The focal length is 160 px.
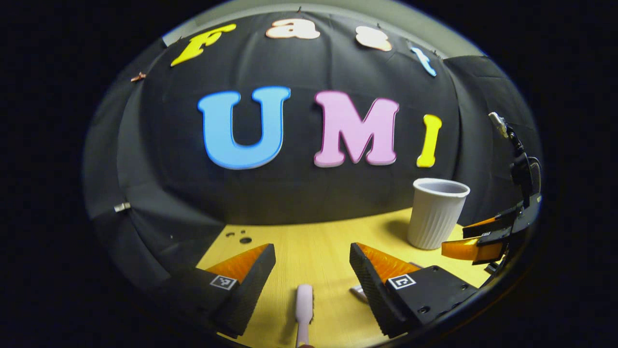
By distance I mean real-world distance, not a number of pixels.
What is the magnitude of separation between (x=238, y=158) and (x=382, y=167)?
456 millimetres

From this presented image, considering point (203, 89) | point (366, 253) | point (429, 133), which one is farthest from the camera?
point (429, 133)

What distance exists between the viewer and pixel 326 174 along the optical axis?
46.1 cm

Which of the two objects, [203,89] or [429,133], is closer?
[203,89]

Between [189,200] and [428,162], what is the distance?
3.085 ft

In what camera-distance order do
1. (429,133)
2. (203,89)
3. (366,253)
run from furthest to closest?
(429,133) → (203,89) → (366,253)

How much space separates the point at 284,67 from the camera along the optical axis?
12.84 inches

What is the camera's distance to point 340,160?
44.9cm

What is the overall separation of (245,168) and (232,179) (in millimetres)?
58

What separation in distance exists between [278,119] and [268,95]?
0.08 m

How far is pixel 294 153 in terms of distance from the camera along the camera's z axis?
0.42 m

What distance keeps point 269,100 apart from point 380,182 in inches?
18.29

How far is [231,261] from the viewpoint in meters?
0.09

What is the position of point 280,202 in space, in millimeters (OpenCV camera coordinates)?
(-90, 91, 473)

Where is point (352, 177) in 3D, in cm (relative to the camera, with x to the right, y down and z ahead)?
(13.9, 0.3, 47.9)

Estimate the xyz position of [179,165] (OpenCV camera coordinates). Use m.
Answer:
(-0.425, -0.042, 0.376)

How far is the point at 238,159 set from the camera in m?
0.40

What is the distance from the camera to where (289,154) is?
0.42m

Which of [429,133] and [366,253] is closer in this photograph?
[366,253]

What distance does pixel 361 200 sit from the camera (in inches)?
20.38

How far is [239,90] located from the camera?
1.085 feet

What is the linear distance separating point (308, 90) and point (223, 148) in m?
0.30
